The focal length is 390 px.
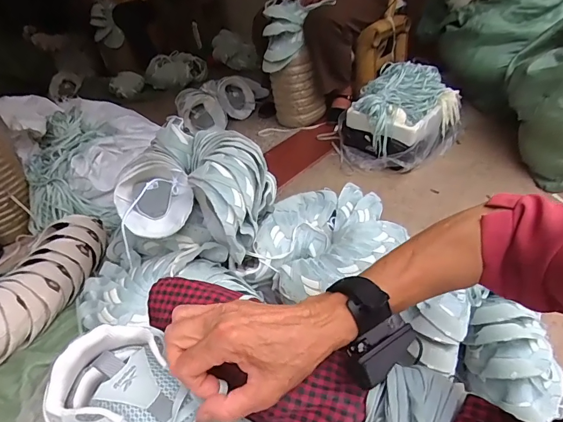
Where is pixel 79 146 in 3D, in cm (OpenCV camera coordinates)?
(-64.4, -20.7, 124.3)

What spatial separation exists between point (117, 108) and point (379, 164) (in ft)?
3.074

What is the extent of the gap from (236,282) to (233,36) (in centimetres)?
184.2

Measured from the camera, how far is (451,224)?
0.370 metres

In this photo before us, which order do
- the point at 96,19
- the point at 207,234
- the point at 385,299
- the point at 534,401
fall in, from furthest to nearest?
the point at 96,19 → the point at 207,234 → the point at 534,401 → the point at 385,299

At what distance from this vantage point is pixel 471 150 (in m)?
1.425

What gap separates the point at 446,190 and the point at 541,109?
0.332 m

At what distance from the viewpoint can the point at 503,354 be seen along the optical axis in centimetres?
68.8

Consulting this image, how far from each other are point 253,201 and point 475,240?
0.547m

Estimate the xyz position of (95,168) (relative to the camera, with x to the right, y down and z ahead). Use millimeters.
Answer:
(-564, -128, 1179)

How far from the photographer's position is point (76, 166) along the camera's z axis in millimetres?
1146

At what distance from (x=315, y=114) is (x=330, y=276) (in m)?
0.911

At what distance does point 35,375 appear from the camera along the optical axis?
76.1cm

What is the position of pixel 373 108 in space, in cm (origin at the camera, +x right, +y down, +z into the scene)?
(29.7, -33.1, 126.7)

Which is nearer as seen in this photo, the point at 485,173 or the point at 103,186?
the point at 103,186

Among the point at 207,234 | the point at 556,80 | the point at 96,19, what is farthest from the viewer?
the point at 96,19

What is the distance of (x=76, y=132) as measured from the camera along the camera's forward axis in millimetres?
1288

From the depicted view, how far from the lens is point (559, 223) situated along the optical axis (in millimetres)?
320

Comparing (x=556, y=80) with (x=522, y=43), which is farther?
(x=522, y=43)

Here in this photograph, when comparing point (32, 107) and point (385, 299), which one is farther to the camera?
point (32, 107)

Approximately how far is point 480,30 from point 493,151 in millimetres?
442

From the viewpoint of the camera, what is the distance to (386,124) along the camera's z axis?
1248 millimetres

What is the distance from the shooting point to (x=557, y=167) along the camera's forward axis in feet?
3.820
